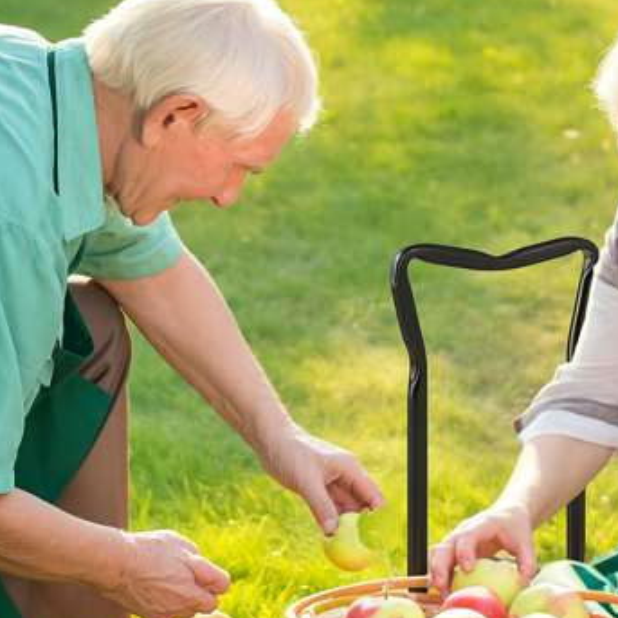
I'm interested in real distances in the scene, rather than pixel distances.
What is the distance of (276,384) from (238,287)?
92 cm

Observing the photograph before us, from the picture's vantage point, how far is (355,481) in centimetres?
361

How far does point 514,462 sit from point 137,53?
2518 mm

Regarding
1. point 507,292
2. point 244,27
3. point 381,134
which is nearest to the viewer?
point 244,27

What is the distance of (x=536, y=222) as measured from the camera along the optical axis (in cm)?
722

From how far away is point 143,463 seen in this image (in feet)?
16.8

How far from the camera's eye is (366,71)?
9.10 m

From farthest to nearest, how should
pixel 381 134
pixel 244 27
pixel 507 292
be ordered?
pixel 381 134, pixel 507 292, pixel 244 27

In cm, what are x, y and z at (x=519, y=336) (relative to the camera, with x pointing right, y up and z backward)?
(66, -9, -624)

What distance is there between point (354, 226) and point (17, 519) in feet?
14.2

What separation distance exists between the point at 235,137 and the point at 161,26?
0.20m

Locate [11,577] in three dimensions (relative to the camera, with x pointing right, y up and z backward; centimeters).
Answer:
(-52, -47, -354)

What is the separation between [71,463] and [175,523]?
1243mm

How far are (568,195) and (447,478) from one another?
2738 mm

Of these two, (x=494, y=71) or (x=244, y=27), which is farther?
(x=494, y=71)

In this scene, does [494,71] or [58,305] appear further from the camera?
[494,71]

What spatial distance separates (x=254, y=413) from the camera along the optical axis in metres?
3.73

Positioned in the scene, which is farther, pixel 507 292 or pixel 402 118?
pixel 402 118

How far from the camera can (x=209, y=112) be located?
301 cm

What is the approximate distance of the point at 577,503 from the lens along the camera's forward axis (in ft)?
13.3

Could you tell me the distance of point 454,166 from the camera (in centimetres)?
787

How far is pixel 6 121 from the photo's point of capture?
300 centimetres

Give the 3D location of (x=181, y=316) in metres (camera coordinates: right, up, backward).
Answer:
(-0.24, -0.01, -3.74)
